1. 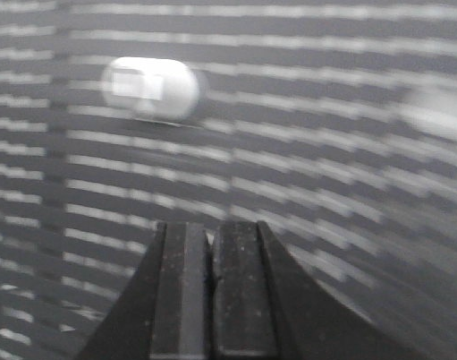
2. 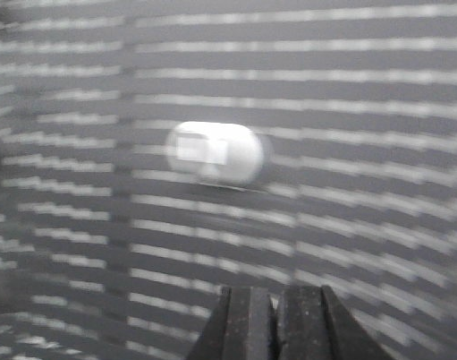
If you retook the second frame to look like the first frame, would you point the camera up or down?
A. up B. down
B.
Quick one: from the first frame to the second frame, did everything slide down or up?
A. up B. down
B.
